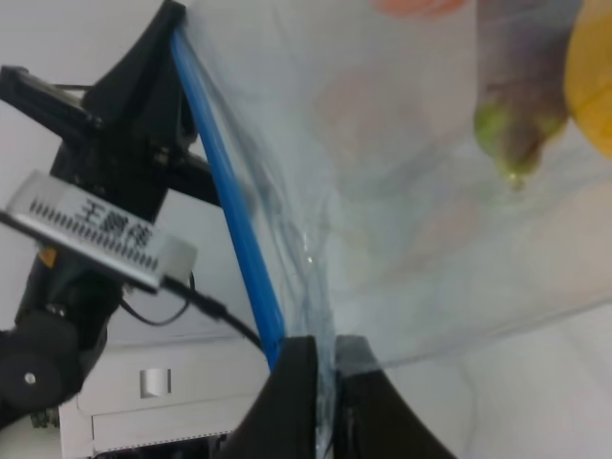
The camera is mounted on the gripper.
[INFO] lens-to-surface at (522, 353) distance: 0.313 meters
